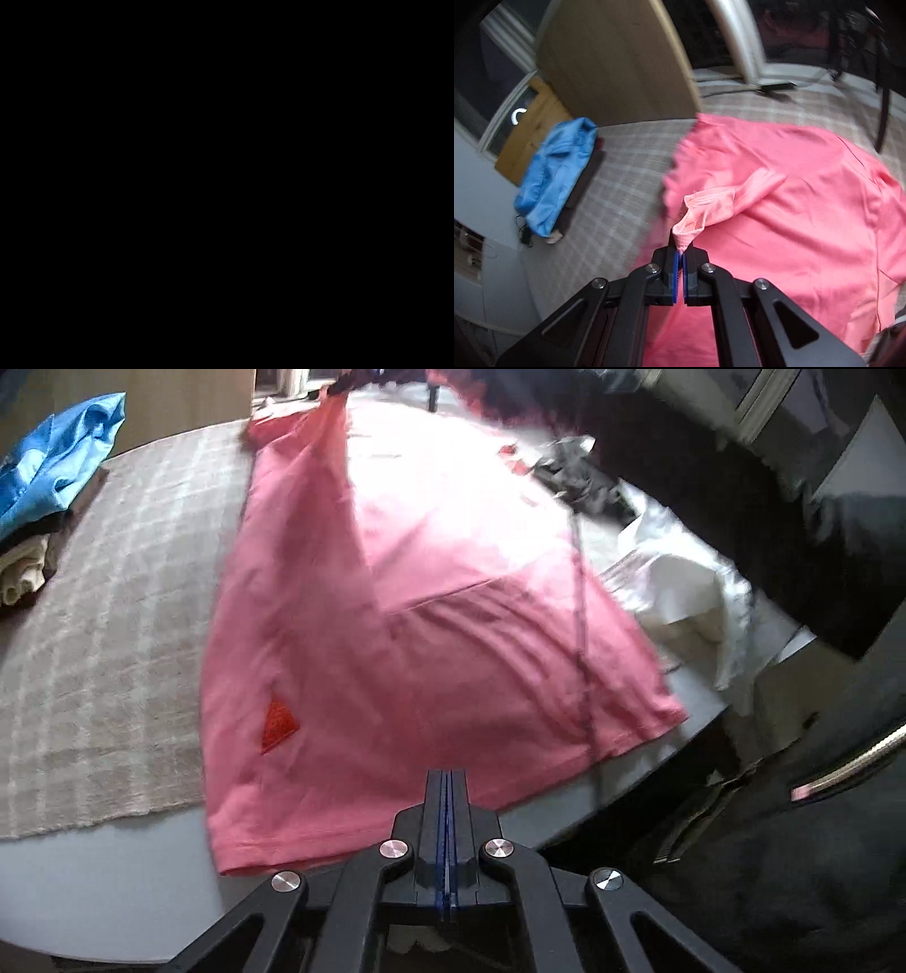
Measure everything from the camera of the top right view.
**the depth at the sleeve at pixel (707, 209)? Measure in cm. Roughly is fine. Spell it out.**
thirteen centimetres

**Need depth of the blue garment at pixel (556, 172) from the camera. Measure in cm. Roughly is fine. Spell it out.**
twenty-seven centimetres

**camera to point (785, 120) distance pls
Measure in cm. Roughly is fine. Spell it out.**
twenty-one centimetres

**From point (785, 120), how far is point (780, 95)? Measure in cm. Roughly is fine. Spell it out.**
seven centimetres

